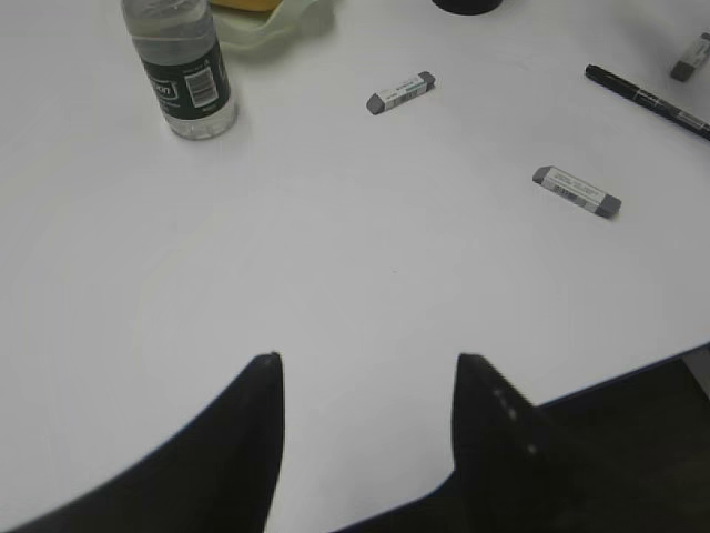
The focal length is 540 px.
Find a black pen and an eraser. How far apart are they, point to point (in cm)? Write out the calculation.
Black pen: pixel (595, 72), depth ≈ 48.7 cm
Eraser: pixel (556, 180), depth ≈ 41.8 cm
Difference in the image plane ≈ 11.9 cm
Depth difference = 48.7 - 41.8 = 6.9 cm
Straight-line distance = √(difference in the image plane² + depth difference²) = √(11.9² + 6.9²) = 13.8 cm
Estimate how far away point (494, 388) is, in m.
0.10
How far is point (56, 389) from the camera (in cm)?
34.3
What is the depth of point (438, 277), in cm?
38.4
